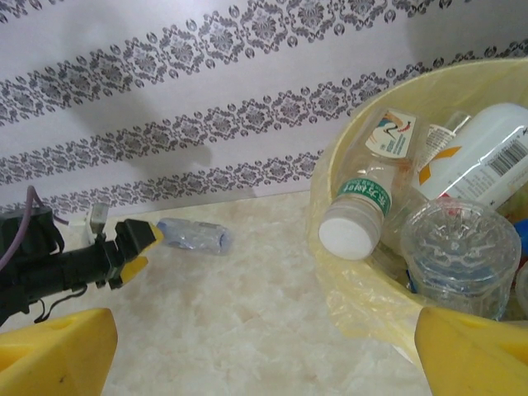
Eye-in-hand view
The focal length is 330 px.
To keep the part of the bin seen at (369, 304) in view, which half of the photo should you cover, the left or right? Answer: left
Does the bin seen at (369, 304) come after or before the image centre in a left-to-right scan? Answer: after
